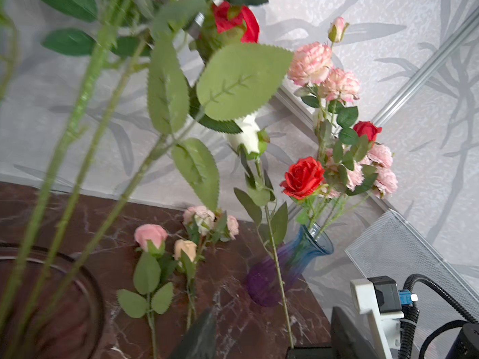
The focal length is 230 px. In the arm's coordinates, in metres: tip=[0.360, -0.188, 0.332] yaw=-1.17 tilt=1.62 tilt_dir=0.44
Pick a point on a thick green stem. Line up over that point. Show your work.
Thick green stem: pixel (32, 296)
Going straight down, the gripper lands: below the picture
Offset right in the picture ≈ -0.095 m
Offset up in the picture ≈ 0.047 m
Picture right, in the arm's axes = (cos(yaw), sin(yaw)) = (cos(-1.17), sin(-1.17)) = (0.390, -0.921)
Picture up, in the arm's axes = (-sin(yaw), cos(yaw)) = (0.921, 0.390)
Move = offset right × picture right + offset up × picture up = -0.095 × (0.390, -0.921) + 0.047 × (0.921, 0.390) = (0.006, 0.106) m
New position = tip + move = (0.360, -0.188) + (0.006, 0.106) = (0.366, -0.082) m
Distance to move = √(0.006² + 0.106²) = 0.106 m
Lined up to begin with (within 0.02 m)? 0.106 ≥ 0.02, so no
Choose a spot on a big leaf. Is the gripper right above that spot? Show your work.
Big leaf: pixel (245, 71)
Going straight down, the gripper lands: below the picture
Offset right in the picture ≈ -0.073 m
Offset up in the picture ≈ 0.110 m
Picture right, in the arm's axes = (cos(yaw), sin(yaw)) = (cos(-1.17), sin(-1.17)) = (0.390, -0.921)
Picture up, in the arm's axes = (-sin(yaw), cos(yaw)) = (0.921, 0.390)
Move = offset right × picture right + offset up × picture up = -0.073 × (0.390, -0.921) + 0.110 × (0.921, 0.390) = (0.073, 0.110) m
New position = tip + move = (0.360, -0.188) + (0.073, 0.110) = (0.433, -0.078) m
Distance to move = √(0.073² + 0.110²) = 0.132 m
Lined up (within 0.02 m)? 0.132 ≥ 0.02, so no
